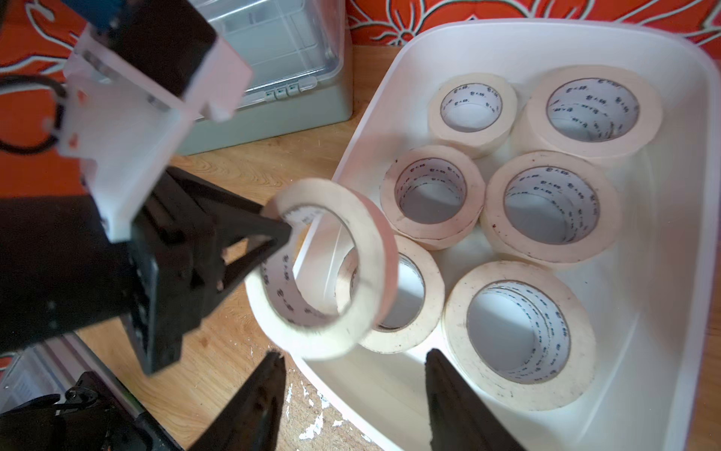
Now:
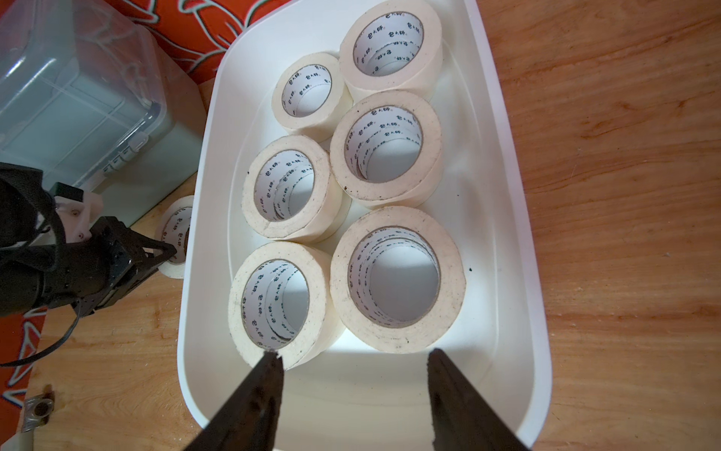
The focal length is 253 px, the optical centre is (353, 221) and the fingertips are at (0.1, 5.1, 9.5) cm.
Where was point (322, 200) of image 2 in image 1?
[466, 225]
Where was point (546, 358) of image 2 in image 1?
out of view
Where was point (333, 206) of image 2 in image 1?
[466, 232]
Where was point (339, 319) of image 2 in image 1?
[446, 339]
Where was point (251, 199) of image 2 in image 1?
[392, 187]
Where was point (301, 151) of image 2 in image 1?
[458, 168]
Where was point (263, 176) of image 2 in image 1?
[408, 171]
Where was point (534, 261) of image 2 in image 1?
[690, 404]
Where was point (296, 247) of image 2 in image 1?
[424, 253]
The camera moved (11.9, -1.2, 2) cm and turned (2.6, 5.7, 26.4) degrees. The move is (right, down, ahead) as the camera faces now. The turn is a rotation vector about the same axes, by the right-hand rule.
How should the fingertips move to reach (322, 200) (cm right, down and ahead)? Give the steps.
Same point in image 1: (466, 225)
Lens distortion: small
With the camera's turn undone = (466, 225) rotated by (-2.6, -5.7, -26.4) degrees = (431, 193)
Parallax in x = 431 - 322 = 109 px
Pixels from centre = 431 - 353 = 78 px
Depth = (focal length * move right - pixels from centre * move ahead) / parallax = (253 * 11.9 - 78 * 2) / 109 = (3010.7 - 156) / 109 = 2854.7 / 109 = 26.2 cm
Right of the camera: about -3.2 cm
Down from the camera: about -2.0 cm
Offset = (right, down, depth) - fingertips = (-3.2, -2.0, 26.2) - (0.1, 5.1, 9.5) = (-3.3, -7.1, 16.7) cm
Would closing now pinch that exact spot? no
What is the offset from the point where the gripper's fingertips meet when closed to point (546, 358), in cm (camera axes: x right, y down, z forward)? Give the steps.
Same point in image 1: out of view, so can't triangulate
Depth by eye: about 16.0 cm
Right of the camera: about 12.2 cm
Down from the camera: about 8.1 cm
Offset = (right, down, depth) - fingertips = (12.2, 8.1, 16.0) - (0.1, 5.1, 9.5) = (12.1, 3.0, 6.5) cm
Would closing now pinch that exact spot? no
